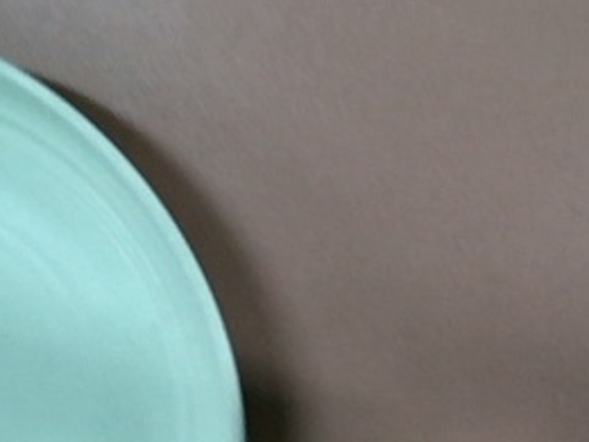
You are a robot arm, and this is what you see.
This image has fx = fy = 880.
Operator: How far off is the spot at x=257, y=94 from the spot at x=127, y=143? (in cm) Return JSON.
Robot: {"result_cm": 3.6}
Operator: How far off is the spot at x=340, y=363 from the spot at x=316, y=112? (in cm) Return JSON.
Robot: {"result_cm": 6.5}
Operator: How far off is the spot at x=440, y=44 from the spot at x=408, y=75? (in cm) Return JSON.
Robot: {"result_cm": 1.1}
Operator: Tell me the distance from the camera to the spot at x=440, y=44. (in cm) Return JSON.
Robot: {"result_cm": 22.4}
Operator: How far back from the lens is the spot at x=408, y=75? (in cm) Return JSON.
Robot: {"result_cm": 22.6}
